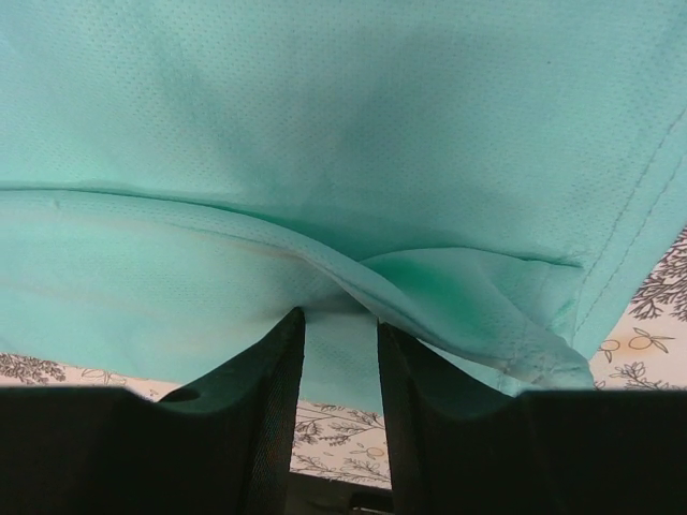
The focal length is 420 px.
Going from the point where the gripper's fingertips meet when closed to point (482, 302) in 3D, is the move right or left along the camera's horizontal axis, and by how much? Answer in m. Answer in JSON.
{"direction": "right", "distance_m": 0.043}

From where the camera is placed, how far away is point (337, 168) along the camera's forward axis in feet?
0.379

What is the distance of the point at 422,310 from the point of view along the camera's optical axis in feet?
0.428

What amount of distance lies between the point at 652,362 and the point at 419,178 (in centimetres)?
10.8

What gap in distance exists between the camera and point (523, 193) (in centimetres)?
11.1

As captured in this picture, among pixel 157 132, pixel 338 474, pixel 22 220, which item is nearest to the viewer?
pixel 157 132

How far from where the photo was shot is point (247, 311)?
155 millimetres

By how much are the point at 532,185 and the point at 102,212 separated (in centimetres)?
13.2

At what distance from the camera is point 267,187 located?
0.402ft

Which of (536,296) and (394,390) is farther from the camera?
(536,296)

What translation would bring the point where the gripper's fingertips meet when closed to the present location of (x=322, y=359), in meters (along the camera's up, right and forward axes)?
(-0.019, -0.007, 0.017)

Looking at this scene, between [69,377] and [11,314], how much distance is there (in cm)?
5.0

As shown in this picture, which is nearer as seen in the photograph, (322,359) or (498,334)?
(498,334)

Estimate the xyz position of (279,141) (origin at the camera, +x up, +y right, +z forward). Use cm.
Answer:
(3.2, -1.7, 11.2)

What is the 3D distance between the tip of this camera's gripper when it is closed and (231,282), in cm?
4.0

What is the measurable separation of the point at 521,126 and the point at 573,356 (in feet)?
0.246

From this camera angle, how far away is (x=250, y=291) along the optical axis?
0.148 metres

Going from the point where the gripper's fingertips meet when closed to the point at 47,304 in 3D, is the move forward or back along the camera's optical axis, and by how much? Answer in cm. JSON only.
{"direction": "forward", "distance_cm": 3.1}

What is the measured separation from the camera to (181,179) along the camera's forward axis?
0.126 meters

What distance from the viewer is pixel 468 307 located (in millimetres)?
129

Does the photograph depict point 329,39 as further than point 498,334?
No

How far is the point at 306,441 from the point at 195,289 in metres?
0.117

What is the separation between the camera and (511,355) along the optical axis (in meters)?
0.129

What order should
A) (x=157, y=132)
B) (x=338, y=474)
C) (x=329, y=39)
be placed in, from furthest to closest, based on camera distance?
(x=338, y=474), (x=157, y=132), (x=329, y=39)

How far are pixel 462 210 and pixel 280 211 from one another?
0.053 metres

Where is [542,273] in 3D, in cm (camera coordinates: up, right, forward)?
(-0.3, 5.9, 12.5)

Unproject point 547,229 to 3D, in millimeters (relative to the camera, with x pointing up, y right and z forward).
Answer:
(9, 57, 117)
